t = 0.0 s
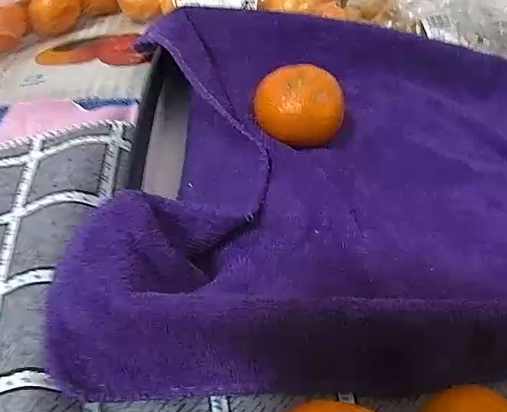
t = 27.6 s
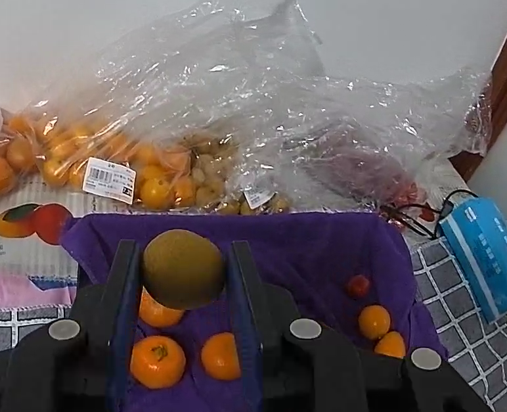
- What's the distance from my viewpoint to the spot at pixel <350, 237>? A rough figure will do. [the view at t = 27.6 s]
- About 17 inches from the camera.
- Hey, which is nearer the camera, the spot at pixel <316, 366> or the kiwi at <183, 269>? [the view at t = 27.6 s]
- The spot at pixel <316, 366> is nearer.
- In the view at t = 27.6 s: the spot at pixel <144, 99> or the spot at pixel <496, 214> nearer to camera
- The spot at pixel <144, 99> is nearer the lens.
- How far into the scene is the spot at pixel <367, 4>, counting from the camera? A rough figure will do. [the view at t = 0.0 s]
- It's roughly 12 inches from the lens.
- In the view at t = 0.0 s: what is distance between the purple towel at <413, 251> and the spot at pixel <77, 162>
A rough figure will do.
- Roughly 6 inches.
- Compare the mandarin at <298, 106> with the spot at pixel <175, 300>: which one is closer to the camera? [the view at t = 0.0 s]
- Should be the spot at pixel <175, 300>.
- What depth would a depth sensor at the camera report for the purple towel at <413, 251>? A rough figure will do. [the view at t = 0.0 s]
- I'd estimate 7 inches.
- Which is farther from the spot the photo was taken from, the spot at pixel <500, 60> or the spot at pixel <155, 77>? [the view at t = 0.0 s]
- Probably the spot at pixel <500, 60>.
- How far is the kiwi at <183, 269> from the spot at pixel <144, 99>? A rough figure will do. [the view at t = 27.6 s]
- My estimate is 12 inches.
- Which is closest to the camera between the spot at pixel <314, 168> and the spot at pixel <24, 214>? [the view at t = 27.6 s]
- The spot at pixel <24, 214> is closer.
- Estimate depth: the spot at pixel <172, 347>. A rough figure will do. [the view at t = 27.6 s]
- Maybe 11 inches.
